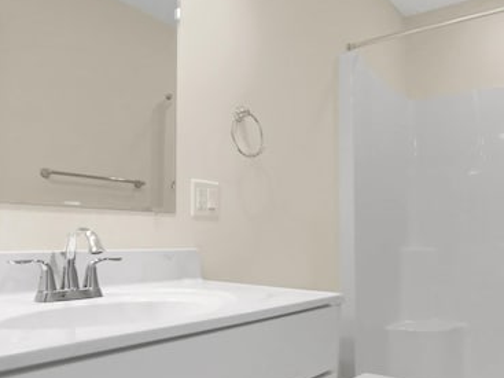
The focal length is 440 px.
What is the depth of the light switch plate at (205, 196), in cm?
139.2
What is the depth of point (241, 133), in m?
1.522
